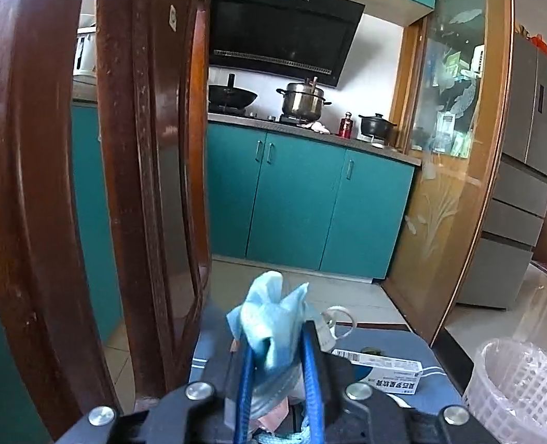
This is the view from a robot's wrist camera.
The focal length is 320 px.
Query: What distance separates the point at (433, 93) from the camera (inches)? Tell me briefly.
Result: 63.0 inches.
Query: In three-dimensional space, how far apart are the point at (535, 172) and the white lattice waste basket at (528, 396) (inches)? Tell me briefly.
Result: Best guess: 67.1 inches.
